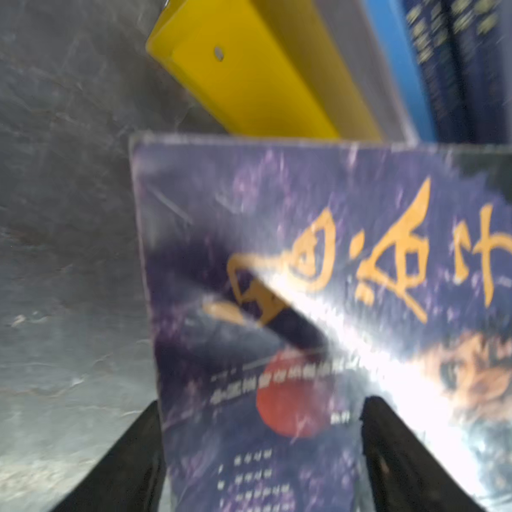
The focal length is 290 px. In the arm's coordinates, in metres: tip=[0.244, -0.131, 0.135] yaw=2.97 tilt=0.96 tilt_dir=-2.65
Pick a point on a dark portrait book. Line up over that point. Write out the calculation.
Dark portrait book: at (448, 280)
Spot straight below the gripper: (107, 352)
Offset right in the image ≈ 0.075 m
Offset up in the image ≈ 0.041 m
Image right, in the arm's axes = (cos(yaw), sin(yaw)) = (cos(2.97), sin(2.97)) = (-0.985, 0.171)
Image up, in the arm's axes = (-sin(yaw), cos(yaw)) = (-0.171, -0.985)
Move = offset right × image right + offset up × image up = 0.075 × (-0.985, 0.171) + 0.041 × (-0.171, -0.985) = (-0.081, -0.028) m
New position = tip + move = (0.244, -0.131) + (-0.081, -0.028) = (0.163, -0.159) m
Distance to move = √((-0.081)² + (-0.028)²) = 0.086 m
Lined up before moving (within 0.02 m)? 0.086 ≥ 0.02, so no
